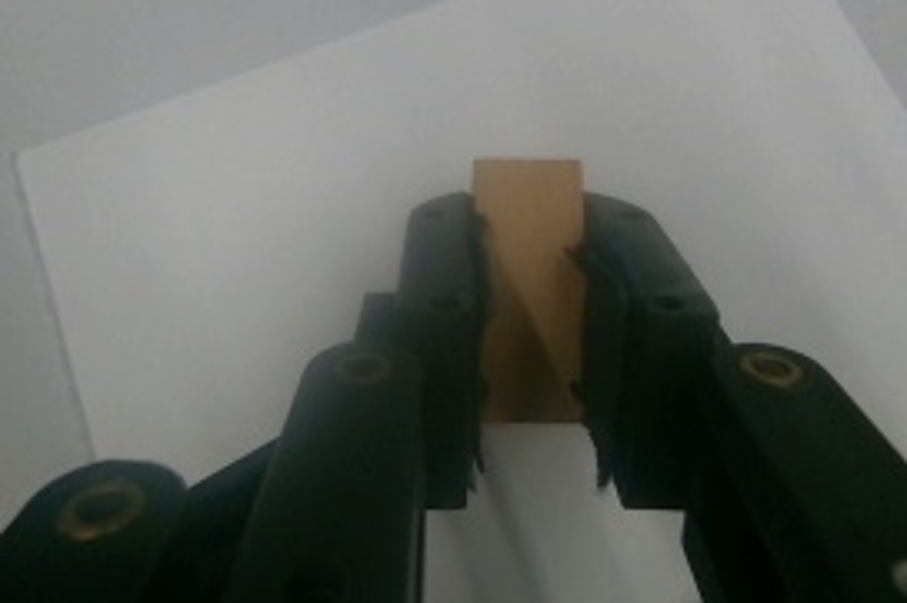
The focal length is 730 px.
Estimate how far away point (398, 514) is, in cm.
5.5
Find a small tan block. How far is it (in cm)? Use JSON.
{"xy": [528, 288], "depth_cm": 9.4}
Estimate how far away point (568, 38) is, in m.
0.131
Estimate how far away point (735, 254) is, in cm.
12.0
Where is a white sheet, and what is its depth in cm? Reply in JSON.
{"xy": [261, 221], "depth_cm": 12.0}
